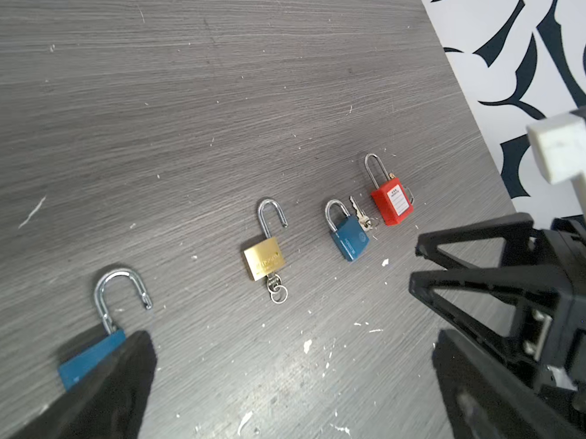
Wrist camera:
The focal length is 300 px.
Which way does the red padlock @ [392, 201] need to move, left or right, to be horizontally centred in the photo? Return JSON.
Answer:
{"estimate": "left"}
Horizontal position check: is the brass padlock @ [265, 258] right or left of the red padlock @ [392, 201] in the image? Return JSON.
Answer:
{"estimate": "left"}
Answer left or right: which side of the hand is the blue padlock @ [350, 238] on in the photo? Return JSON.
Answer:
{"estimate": "right"}
